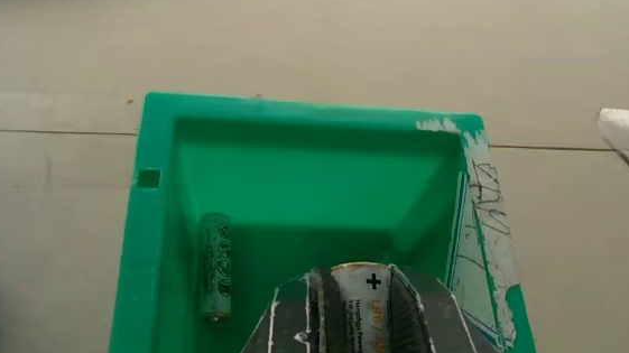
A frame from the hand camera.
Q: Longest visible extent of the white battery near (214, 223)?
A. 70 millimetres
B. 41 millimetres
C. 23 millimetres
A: B
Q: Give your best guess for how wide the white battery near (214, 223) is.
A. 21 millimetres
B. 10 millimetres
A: B
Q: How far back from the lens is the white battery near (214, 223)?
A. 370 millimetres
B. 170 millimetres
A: B
